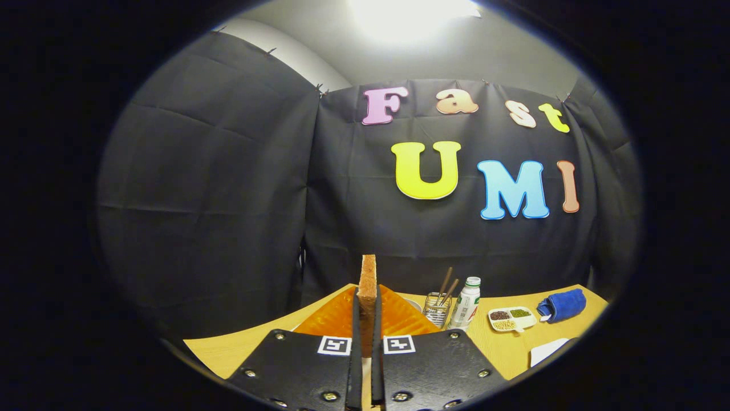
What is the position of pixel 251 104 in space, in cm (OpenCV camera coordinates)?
(-54.8, -57.1, 57.5)

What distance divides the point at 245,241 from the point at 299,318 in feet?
1.359

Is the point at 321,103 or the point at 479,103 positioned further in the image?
the point at 321,103

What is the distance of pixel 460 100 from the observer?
73.9 centimetres

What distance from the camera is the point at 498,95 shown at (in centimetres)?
65.5

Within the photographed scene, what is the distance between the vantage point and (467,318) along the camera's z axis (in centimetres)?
33.9

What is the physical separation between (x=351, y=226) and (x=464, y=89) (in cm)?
108.9

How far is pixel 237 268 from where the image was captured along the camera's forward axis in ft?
1.932

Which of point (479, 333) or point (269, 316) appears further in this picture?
point (269, 316)

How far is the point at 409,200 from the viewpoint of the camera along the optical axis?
788 millimetres

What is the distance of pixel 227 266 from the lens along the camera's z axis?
0.548 metres

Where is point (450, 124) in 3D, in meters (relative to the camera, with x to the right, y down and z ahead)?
(0.395, -0.501, 0.762)

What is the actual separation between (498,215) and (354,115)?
95.4cm

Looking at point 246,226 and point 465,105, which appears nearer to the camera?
point 246,226

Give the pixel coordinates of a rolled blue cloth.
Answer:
[563,304]

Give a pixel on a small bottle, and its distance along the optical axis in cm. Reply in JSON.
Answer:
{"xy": [466, 302], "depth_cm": 35.1}

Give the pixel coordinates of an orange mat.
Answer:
(399, 319)

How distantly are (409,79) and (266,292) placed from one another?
1573 millimetres

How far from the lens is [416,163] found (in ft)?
2.623

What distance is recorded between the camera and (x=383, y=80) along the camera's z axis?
5.427 ft

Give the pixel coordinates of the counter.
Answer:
(502,348)
